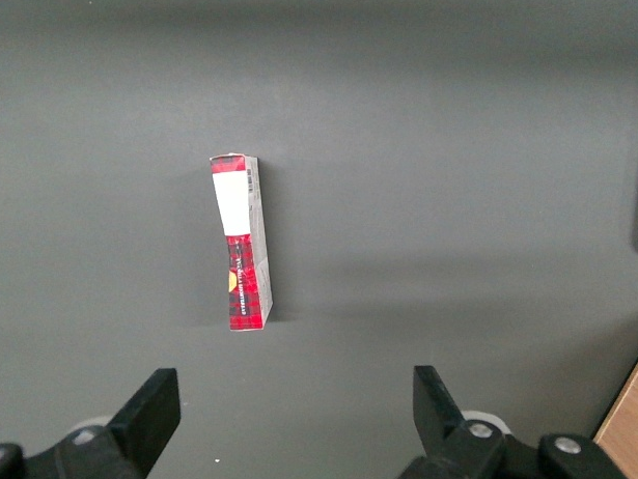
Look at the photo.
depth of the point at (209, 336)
55.9 cm, roughly.

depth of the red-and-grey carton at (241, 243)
47.8 cm, roughly.

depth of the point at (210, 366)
56.9 cm, roughly.

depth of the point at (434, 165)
51.2 cm, roughly.

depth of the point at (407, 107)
49.8 cm, roughly.

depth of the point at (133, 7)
47.8 cm, roughly.

